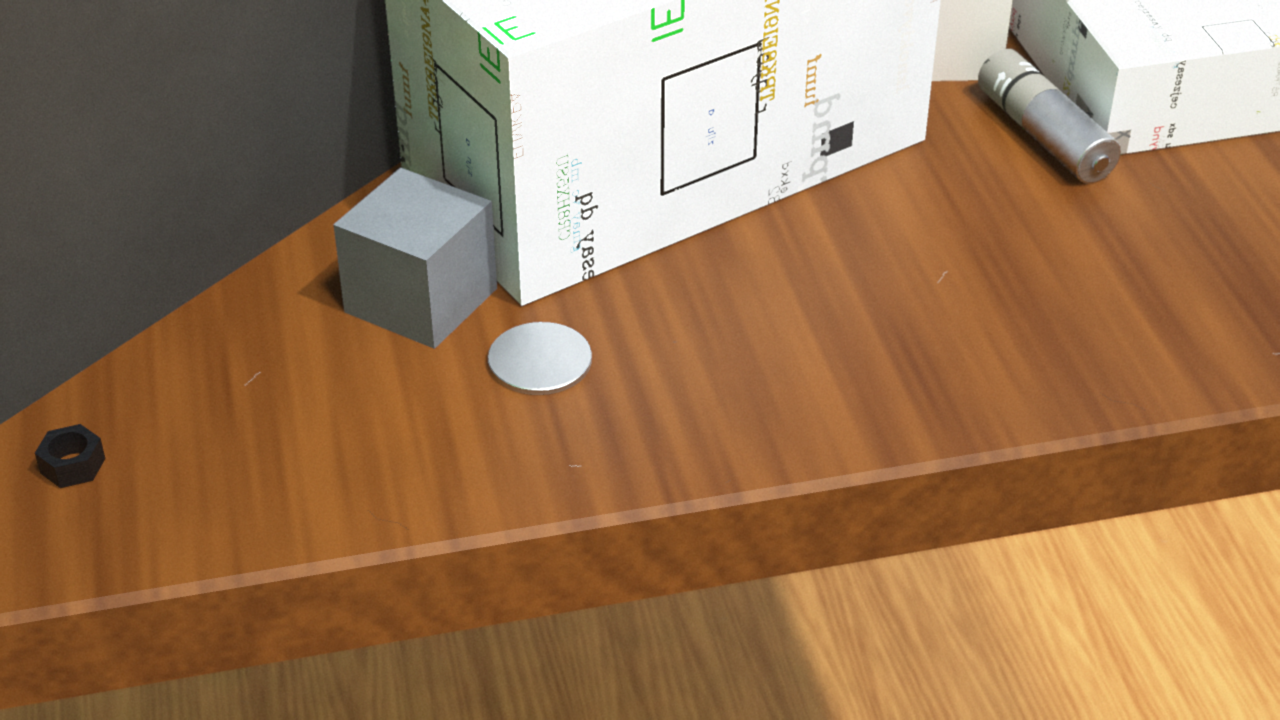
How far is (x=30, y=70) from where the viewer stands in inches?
16.90

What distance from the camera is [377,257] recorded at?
0.477 meters

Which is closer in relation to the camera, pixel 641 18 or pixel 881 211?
pixel 641 18

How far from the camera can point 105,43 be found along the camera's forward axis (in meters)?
0.443

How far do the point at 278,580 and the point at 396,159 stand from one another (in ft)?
0.504

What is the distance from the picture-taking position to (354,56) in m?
0.512

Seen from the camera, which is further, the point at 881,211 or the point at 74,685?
the point at 881,211

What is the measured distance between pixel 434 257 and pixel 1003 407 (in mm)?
140

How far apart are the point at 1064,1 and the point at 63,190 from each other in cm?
27.8

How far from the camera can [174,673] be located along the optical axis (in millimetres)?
442

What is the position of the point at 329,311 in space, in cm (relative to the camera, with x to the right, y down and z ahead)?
(-7.8, -1.2, 49.7)

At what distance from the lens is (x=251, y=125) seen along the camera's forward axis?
492 millimetres

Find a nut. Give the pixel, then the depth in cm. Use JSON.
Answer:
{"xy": [66, 446], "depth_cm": 45.6}

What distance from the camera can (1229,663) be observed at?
48.45 inches

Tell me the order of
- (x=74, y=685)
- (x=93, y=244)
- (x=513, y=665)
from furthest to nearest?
(x=513, y=665)
(x=93, y=244)
(x=74, y=685)

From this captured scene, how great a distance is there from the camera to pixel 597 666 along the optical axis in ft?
4.034

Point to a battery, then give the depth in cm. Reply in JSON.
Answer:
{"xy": [1049, 116], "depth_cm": 54.1}

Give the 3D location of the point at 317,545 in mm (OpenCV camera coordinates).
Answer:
(-71, 41, 436)

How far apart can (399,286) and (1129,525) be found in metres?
0.934
